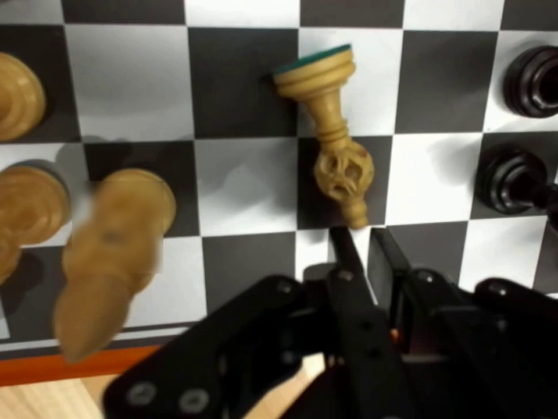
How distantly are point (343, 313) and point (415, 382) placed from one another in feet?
0.075

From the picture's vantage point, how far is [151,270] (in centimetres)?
12.3

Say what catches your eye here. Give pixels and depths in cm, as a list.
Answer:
- chessboard (245, 262): 18.2 cm

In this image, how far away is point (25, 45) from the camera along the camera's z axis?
0.468 feet

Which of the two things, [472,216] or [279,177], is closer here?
[279,177]

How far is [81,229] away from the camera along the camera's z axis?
117mm

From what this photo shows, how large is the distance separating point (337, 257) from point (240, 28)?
8.7 cm

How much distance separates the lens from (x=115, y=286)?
0.101m

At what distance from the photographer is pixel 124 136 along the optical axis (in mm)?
157

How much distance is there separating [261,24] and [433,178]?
3.72 inches

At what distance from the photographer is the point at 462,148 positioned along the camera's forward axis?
0.589 feet

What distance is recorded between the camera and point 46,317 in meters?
0.176

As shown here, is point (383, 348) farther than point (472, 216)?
No

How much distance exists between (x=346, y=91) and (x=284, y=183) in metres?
0.043

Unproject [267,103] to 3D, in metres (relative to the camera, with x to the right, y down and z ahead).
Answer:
(-0.004, -0.040, 0.161)

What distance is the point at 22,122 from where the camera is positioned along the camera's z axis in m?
0.141

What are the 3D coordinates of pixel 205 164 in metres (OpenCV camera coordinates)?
(-0.028, -0.017, 0.165)

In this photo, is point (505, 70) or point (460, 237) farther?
point (460, 237)
